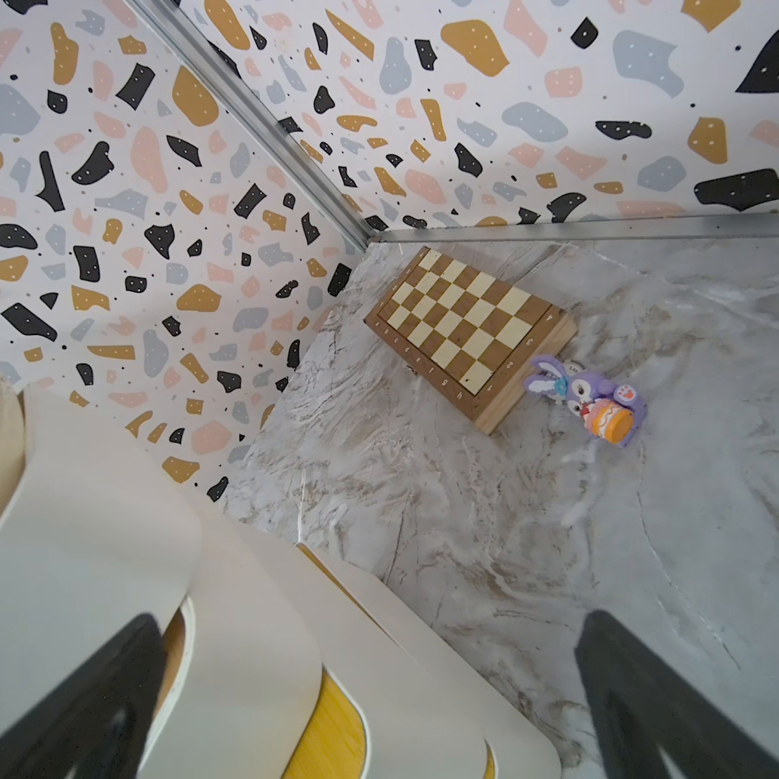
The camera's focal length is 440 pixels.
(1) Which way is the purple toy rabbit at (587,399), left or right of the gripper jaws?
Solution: right
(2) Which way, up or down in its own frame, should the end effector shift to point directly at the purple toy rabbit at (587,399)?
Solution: down
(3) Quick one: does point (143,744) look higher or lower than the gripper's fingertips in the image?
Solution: lower
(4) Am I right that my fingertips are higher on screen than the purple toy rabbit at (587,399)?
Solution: no
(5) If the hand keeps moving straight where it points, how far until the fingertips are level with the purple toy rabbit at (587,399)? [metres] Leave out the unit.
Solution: 0.226
